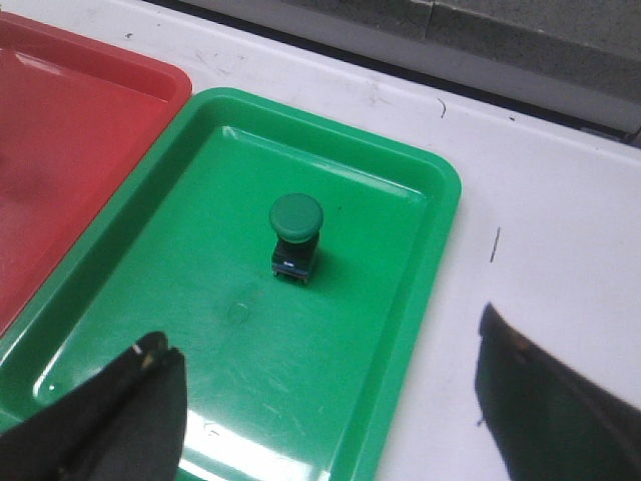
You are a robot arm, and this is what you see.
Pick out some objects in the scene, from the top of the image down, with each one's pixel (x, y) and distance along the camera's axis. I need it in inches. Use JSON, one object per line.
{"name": "red tray", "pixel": [77, 113], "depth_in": 18.9}
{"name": "green push button", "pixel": [296, 217], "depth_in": 13.2}
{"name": "green tray", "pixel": [286, 381], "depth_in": 14.0}

